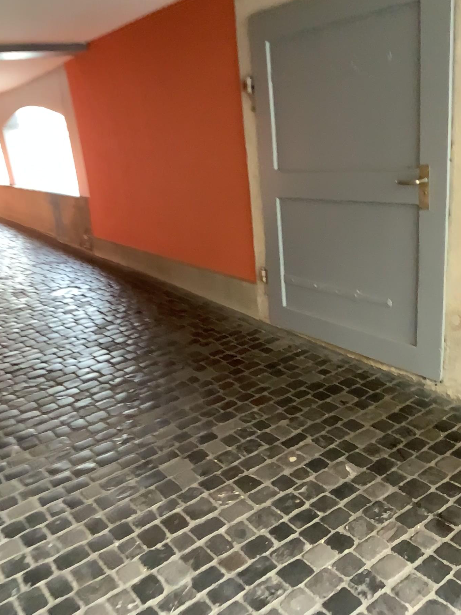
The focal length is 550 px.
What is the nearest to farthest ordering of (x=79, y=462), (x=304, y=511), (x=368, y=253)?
(x=304, y=511) → (x=79, y=462) → (x=368, y=253)

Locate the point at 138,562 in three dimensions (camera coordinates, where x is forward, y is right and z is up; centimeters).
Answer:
(182, -31, -85)

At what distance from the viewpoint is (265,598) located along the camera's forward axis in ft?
5.41

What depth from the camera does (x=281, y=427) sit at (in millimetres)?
2528

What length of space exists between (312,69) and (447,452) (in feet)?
6.45

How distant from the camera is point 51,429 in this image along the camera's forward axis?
2651 mm

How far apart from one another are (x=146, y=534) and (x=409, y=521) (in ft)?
3.03

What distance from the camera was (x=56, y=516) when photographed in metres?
2.07

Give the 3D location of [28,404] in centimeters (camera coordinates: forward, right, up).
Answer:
(291, -108, -51)

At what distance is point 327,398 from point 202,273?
6.14ft

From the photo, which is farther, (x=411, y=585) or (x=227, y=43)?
(x=227, y=43)

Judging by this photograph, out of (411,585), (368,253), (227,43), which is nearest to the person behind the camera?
(411,585)

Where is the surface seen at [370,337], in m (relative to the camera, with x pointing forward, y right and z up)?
(2.98, 0.76, -0.16)

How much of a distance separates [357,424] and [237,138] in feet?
6.55

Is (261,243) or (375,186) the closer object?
(375,186)

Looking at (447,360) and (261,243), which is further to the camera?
(261,243)

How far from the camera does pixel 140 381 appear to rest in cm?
307

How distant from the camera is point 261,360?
126 inches

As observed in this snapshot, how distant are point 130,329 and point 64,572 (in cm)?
213

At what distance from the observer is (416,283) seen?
263cm

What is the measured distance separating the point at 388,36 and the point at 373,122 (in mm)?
371

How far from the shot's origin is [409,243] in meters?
2.62

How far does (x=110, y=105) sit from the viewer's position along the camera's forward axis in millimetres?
4899
